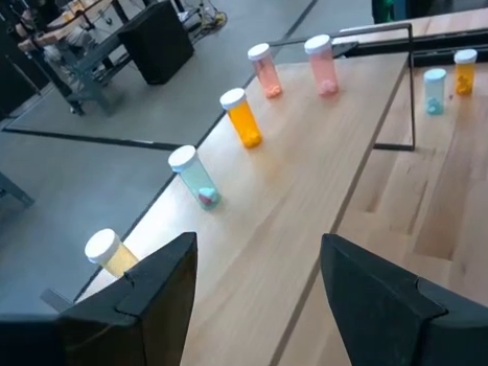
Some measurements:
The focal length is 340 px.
Should a gripper that must stay clear of the pink bottle @ (x=319, y=45) avoid moving left from the yellow bottle @ (x=108, y=252), as seen by the camera?
1: yes 2: no
Answer: 2: no
If a laser pointer's dot moved from the pink bottle @ (x=319, y=45) to the yellow bottle @ (x=108, y=252) on a screen displaying this picture, would it travel left or right?
1: right 2: left
Answer: 2: left
